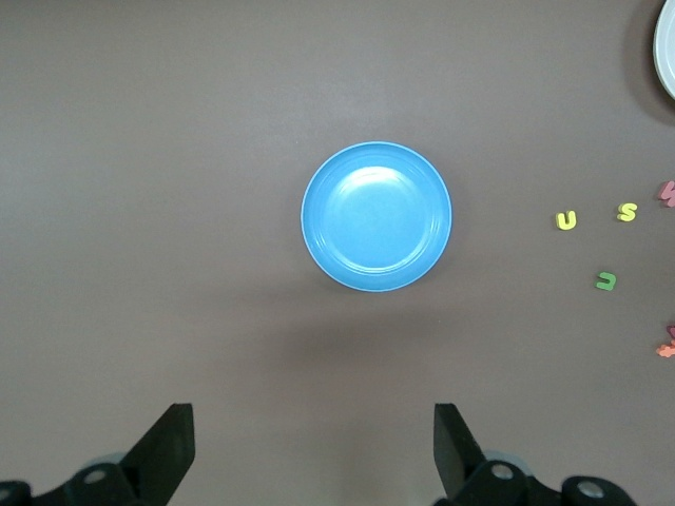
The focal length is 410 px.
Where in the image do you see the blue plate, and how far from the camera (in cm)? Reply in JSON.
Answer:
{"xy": [377, 215], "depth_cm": 55.4}

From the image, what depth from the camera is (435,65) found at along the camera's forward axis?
0.526 meters

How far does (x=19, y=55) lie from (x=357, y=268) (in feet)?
1.720

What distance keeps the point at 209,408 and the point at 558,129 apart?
2.079ft

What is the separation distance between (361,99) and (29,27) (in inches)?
17.28

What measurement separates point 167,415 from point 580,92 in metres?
0.603

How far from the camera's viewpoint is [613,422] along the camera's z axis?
60.7 cm

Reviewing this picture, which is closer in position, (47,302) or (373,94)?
(373,94)

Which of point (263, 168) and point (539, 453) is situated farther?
point (539, 453)

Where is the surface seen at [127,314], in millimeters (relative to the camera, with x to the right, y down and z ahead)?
(-311, 83, 592)

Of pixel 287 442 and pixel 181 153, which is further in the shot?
pixel 287 442

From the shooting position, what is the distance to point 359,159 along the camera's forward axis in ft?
1.768

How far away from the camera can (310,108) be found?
53.8cm

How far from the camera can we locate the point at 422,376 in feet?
1.967

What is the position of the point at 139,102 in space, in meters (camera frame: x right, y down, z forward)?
(-0.268, -0.206, 0.540)

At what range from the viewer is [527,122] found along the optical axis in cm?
53.6

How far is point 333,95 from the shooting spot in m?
0.535

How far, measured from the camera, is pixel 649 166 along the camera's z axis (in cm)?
54.3
